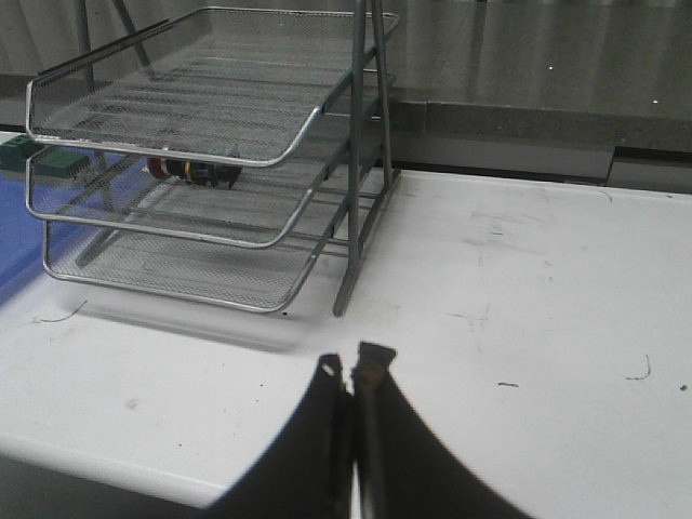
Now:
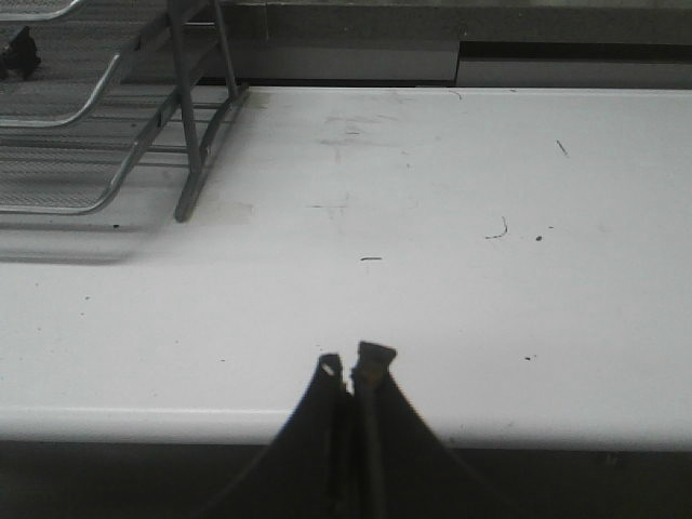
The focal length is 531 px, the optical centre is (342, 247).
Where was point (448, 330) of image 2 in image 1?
[579, 480]
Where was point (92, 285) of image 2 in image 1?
[265, 373]
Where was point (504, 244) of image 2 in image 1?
[645, 389]
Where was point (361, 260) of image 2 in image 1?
[498, 384]
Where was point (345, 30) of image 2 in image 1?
[499, 129]
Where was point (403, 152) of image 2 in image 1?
[547, 262]
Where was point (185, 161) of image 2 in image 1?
[344, 252]
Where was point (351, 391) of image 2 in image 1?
on the gripper
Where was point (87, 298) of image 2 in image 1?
[261, 386]
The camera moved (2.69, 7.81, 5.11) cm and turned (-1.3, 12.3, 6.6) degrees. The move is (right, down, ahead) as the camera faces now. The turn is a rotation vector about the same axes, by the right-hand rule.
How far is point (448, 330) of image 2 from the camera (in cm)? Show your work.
Same point in image 1: (579, 480)
Lens distortion: small
With the camera's turn undone = (579, 480) rotated by (1.3, -12.3, -6.6) degrees = (473, 430)
Disparity in y = 430 - 330 = 100 px
Pixels from centre = 430 - 247 = 183 px
Depth = (focal length * move down - pixels from centre * move ahead) / disparity = (531 * 7.81 - 183 * 5.11) / 100 = (4147.11 - 935.13) / 100 = 3211.98 / 100 = 32.1 cm
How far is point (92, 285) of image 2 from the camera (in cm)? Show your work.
Same point in image 1: (265, 373)
Lens distortion: small
With the camera's turn undone = (265, 373) rotated by (1.3, -12.3, -6.6) degrees = (159, 382)
Disparity in y = 382 - 285 = 97 px
Pixels from centre = 382 - 247 = 135 px
Depth = (focal length * move down - pixels from centre * move ahead) / disparity = (531 * 7.81 - 135 * 5.11) / 97 = (4147.11 - 689.85) / 97 = 3457.26 / 97 = 35.6 cm
